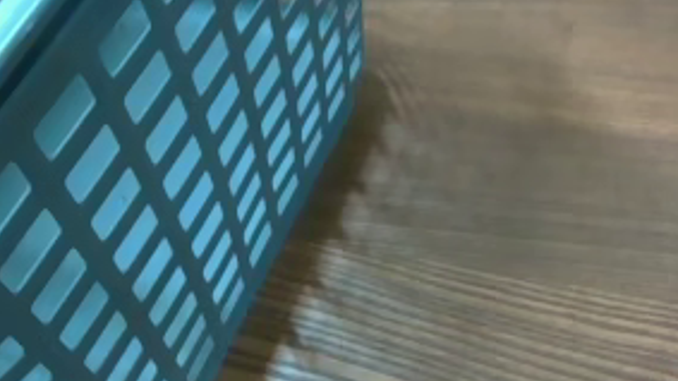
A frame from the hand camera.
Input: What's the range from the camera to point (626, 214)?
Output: Approx. 46.3 centimetres.
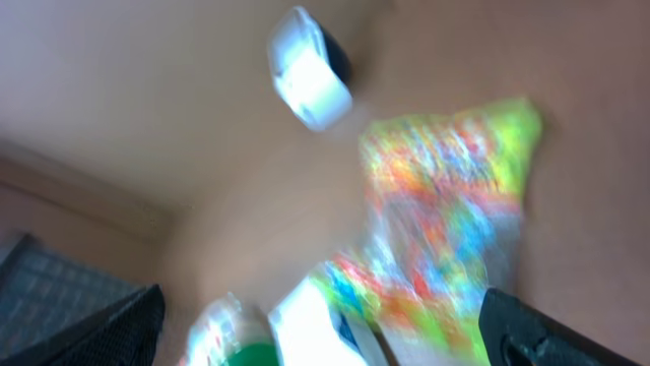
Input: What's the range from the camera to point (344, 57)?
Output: Approx. 51.3 centimetres.
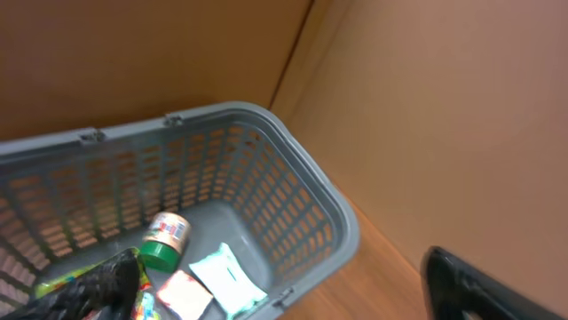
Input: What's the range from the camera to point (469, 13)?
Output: Approx. 48.1 centimetres.
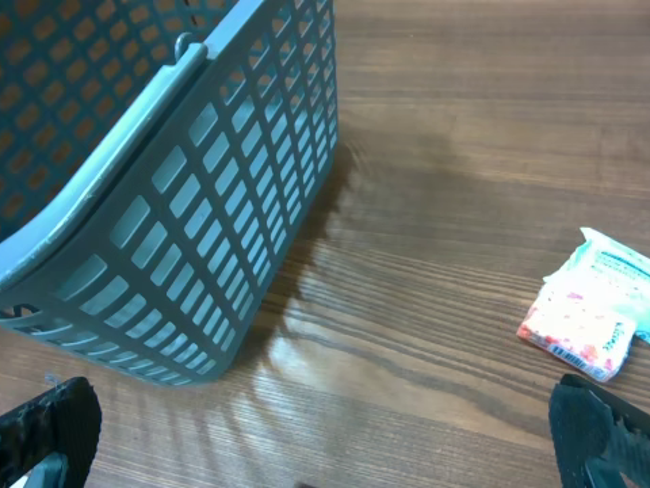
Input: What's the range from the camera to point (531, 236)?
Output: Approx. 44.6 centimetres.
